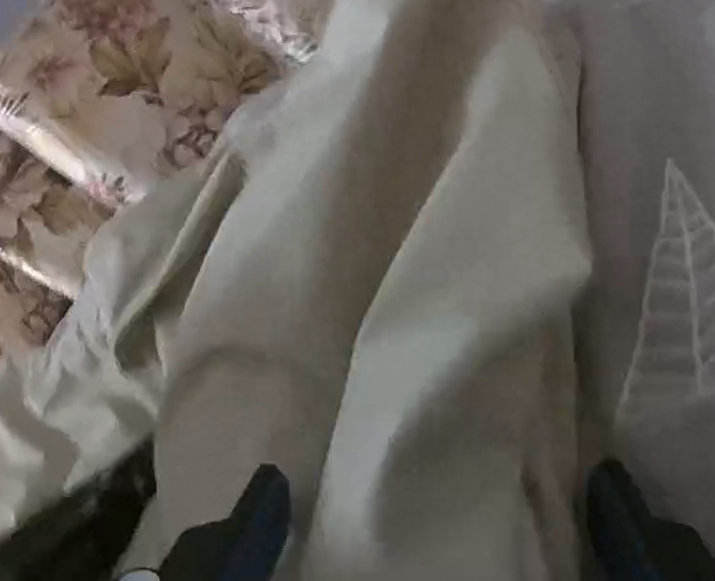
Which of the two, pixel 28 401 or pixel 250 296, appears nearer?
pixel 250 296

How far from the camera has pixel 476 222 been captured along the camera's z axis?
128 millimetres

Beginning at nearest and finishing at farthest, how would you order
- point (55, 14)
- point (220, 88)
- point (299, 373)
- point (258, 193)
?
point (299, 373), point (258, 193), point (55, 14), point (220, 88)

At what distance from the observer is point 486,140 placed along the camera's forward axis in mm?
139

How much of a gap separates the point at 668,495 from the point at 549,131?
0.298 feet

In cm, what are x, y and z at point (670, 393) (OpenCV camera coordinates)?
(6.8, 2.2, 11.3)

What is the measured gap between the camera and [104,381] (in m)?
0.284

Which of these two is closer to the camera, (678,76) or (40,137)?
(678,76)

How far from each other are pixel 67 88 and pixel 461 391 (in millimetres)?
536

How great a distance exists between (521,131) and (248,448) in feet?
0.339

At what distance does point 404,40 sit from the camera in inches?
6.31

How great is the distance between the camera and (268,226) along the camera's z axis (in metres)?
0.158

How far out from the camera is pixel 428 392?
0.360 ft

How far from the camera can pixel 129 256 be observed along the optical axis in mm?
223

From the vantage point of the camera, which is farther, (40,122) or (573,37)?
(40,122)

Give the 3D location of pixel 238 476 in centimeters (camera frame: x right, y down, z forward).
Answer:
(-3.0, 4.5, 13.4)

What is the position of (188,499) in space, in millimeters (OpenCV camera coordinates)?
(-44, 52, 136)

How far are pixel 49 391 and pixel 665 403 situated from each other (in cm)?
33.8

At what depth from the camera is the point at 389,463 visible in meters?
0.107

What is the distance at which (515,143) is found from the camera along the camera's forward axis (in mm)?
136

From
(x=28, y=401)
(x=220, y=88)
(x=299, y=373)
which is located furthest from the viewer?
(x=220, y=88)

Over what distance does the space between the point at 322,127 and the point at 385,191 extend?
0.028 m

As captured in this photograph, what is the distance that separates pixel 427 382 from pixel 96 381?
0.237 m
